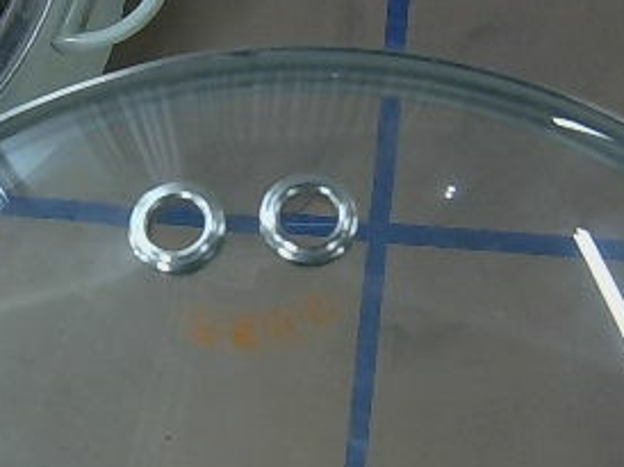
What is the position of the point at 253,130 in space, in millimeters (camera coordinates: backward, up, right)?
(-212, 20, -12)

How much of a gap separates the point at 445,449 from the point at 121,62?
0.797 ft

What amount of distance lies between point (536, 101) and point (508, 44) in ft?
1.060

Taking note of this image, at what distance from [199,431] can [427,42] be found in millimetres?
225

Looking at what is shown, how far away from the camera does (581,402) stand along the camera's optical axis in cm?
51.1

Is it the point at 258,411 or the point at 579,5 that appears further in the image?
the point at 579,5

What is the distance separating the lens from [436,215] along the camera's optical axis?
0.506 meters

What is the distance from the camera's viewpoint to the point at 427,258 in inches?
19.88

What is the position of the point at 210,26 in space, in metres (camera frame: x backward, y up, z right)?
(-0.510, 0.098, -0.049)

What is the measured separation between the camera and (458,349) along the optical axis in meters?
0.507

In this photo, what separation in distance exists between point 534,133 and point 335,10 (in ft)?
1.050

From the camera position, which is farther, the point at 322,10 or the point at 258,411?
the point at 322,10

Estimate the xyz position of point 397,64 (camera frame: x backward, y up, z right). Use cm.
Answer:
(-20.3, 3.1, 1.6)

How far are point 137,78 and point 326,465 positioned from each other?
1.090 feet

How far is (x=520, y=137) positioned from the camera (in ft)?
0.679

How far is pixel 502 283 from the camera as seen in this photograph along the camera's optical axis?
0.502 m

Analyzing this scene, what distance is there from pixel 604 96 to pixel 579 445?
165 mm

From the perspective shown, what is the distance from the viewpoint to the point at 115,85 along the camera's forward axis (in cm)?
20.1

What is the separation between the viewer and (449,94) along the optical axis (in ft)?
0.671

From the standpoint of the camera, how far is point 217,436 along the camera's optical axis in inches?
18.00
